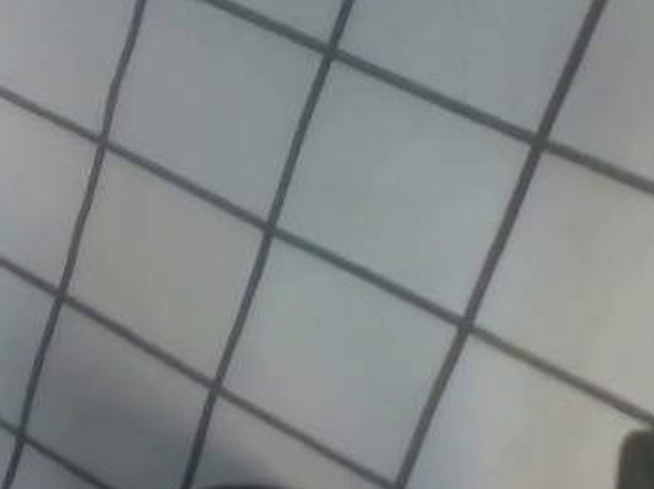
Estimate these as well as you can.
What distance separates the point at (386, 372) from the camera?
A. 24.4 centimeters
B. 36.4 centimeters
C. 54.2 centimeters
A
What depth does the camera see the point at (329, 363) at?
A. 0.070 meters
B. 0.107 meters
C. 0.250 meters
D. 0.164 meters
C
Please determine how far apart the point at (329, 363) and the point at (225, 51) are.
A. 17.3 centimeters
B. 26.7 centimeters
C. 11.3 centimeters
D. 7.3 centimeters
D
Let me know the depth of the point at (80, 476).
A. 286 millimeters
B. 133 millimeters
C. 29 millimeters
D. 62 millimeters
A
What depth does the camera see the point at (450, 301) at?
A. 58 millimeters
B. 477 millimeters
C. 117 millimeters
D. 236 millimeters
D
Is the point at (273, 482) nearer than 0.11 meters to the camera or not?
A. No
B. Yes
A
